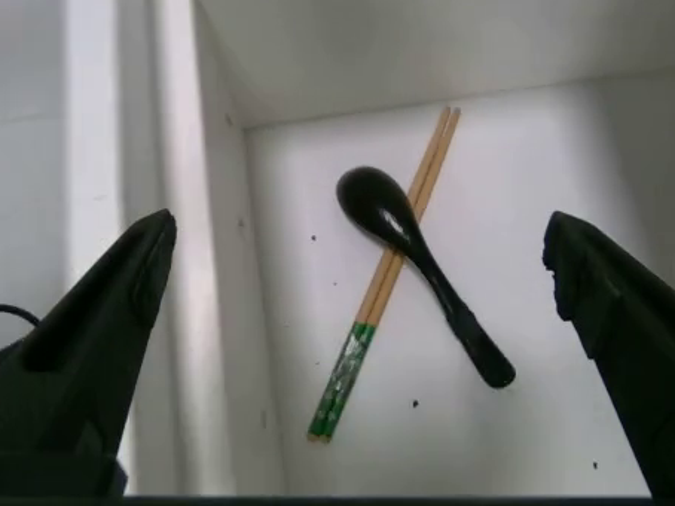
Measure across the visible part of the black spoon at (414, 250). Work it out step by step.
Real span ~ 14.6 cm
Edges: (348, 171), (514, 370)
Span in pixels = sqrt((514 - 348)**2 + (370 - 171)**2) = 259 px
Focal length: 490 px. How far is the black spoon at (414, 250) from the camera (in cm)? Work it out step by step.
Distance = focal length * real span / span in pixels = 490 * 14.6 / 259 = 27.6 cm
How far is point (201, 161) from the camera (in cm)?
19.1
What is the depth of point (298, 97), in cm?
30.3
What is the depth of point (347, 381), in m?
0.279
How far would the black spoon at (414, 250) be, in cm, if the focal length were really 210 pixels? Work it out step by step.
Distance = focal length * real span / span in pixels = 210 * 14.6 / 259 = 11.8 cm
